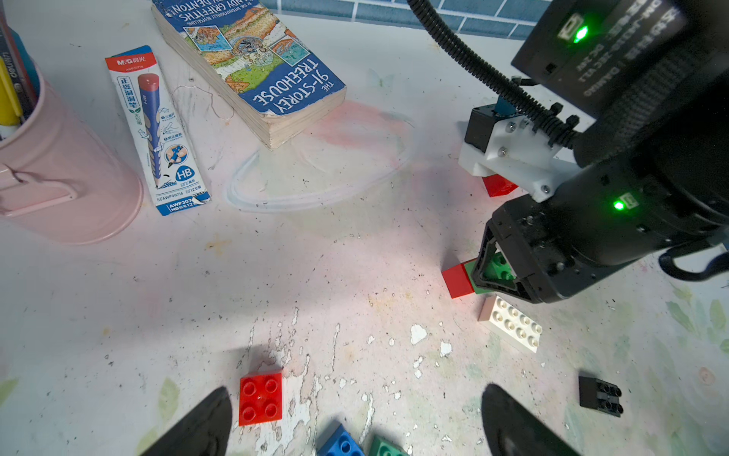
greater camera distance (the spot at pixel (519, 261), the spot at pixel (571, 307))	the spot at pixel (571, 307)
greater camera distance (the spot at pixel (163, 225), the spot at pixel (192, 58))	the spot at pixel (192, 58)
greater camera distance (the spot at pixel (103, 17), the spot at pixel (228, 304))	the spot at pixel (103, 17)
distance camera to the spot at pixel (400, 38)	42 centimetres
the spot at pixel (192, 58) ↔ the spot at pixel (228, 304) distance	27 centimetres
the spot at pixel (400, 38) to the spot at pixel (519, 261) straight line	42 centimetres
